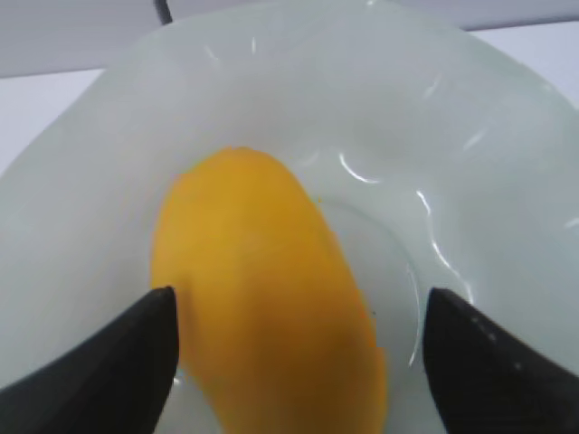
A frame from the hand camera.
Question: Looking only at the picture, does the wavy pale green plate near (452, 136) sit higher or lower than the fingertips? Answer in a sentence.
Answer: In the picture, the wavy pale green plate near (452, 136) appears higher than the fingertips.

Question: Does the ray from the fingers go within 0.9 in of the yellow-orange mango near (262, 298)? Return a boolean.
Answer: True

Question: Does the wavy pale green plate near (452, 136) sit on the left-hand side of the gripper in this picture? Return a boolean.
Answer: False

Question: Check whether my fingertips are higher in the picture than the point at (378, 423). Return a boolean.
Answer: True.

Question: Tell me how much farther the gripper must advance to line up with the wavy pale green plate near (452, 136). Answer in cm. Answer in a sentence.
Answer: The fingertips would draw level with the wavy pale green plate near (452, 136) after a forward move of 6.4 cm.

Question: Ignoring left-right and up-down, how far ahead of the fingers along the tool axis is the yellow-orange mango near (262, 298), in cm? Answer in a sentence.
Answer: The approach-axis offset between the TCP and the yellow-orange mango near (262, 298) is 0.9 cm.

